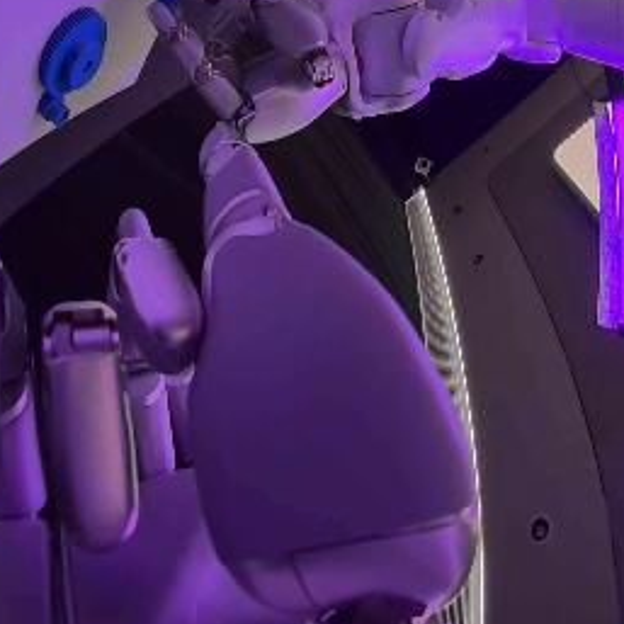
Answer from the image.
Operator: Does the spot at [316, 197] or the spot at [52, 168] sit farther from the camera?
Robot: The spot at [316, 197] is further away.
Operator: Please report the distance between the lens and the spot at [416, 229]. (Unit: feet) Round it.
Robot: 9 feet or so.
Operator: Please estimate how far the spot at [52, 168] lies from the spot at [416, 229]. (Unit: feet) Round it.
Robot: It's about 9 feet.
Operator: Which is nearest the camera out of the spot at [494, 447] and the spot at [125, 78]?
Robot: The spot at [125, 78] is closest.
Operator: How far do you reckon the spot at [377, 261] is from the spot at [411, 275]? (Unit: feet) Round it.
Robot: It comes to 2 feet.
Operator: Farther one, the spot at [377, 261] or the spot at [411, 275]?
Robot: The farther one is the spot at [411, 275].
